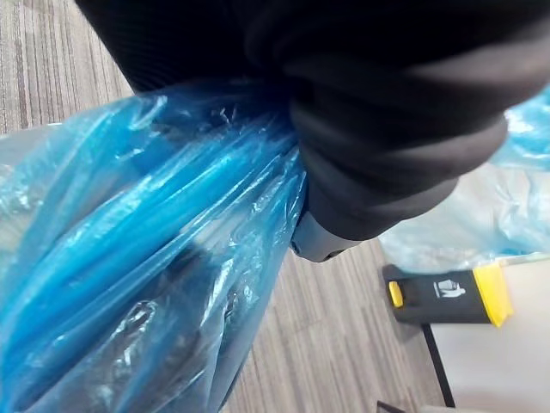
Q1. Taking 6 inches as the threshold, is the point at (318,138) beyond it from the camera? Answer yes or no.
A1. no

Q2. What's the z-distance of the point at (402,396) from the camera, in inches? A rough figure will do.
A2. roughly 47 inches

Q3. which is deeper the point at (367,231) or the point at (346,337)
A3. the point at (346,337)

Q4. Which is nearer in depth, the point at (409,208) or the point at (366,322)?
A4. the point at (409,208)

Q5. the point at (302,111) further than 6.1 inches from cam
Answer yes or no.
A5. no

